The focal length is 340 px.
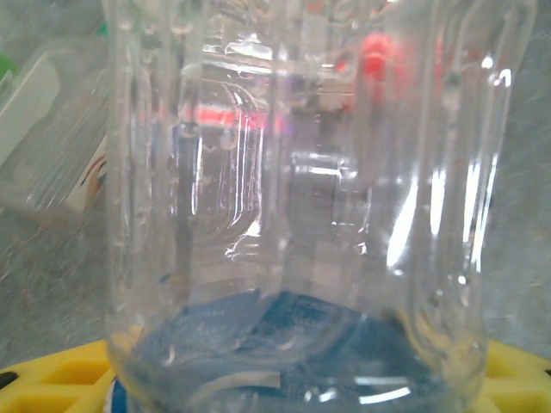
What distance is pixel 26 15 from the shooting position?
0.832 ft

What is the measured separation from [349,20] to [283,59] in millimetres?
70

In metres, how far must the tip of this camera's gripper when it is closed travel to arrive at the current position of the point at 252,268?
0.142

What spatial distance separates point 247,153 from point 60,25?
176 millimetres

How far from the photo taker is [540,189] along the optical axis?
29.2 centimetres

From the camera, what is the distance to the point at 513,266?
0.265 meters

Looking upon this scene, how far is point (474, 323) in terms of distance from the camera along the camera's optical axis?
9.68 inches

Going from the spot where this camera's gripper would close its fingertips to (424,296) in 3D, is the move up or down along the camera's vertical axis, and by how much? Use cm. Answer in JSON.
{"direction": "down", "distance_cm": 3.1}

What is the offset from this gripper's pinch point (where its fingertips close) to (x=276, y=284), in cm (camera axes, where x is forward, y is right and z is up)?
(14.1, 0.3, -1.9)

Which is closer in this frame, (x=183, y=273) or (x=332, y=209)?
(x=183, y=273)

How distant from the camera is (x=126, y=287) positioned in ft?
0.704

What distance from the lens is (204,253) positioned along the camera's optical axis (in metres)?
0.231

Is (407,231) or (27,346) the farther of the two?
(407,231)

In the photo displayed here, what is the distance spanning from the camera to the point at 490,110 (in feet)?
1.017

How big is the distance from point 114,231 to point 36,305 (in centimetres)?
6.0

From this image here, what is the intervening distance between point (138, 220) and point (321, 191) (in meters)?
0.132

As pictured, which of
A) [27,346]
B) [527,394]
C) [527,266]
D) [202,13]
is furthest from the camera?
[527,266]

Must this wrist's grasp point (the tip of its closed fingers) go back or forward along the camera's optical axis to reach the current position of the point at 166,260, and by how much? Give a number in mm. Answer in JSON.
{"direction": "forward", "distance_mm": 131}

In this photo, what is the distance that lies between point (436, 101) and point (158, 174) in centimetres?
23.7

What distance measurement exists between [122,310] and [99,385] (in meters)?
0.160

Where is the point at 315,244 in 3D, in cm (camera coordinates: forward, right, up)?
(24.7, 3.2, -2.7)

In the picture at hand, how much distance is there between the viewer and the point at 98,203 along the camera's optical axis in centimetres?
22.4

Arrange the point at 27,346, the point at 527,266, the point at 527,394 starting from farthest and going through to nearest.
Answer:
the point at 527,266 → the point at 27,346 → the point at 527,394

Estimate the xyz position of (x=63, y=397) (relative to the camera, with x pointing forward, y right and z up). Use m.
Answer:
(0.060, -0.037, -0.034)

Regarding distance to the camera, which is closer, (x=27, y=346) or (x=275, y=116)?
(x=27, y=346)

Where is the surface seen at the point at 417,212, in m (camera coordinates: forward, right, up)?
(0.266, 0.116, -0.004)

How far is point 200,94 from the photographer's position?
0.239m
